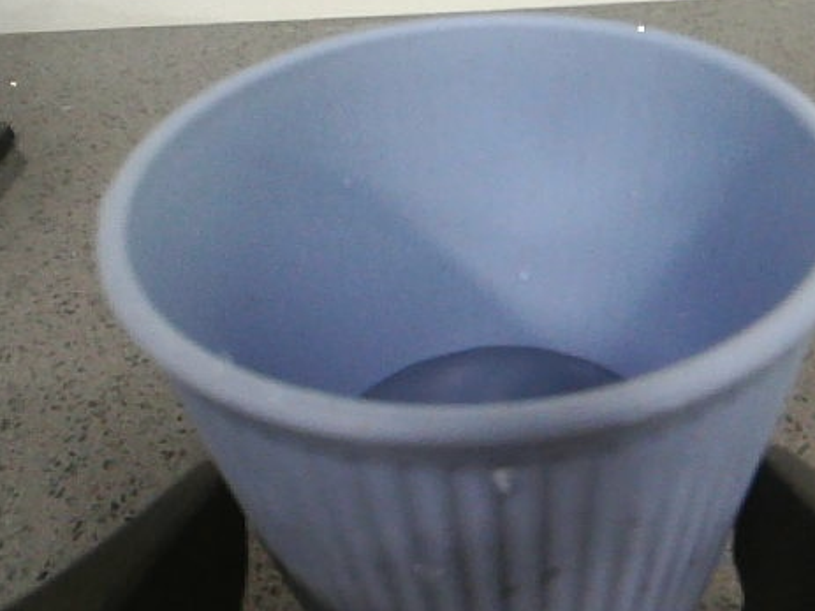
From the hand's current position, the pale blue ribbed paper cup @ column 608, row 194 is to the right.
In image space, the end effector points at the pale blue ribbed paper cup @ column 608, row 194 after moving up.
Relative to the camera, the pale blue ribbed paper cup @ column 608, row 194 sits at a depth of 12 cm.
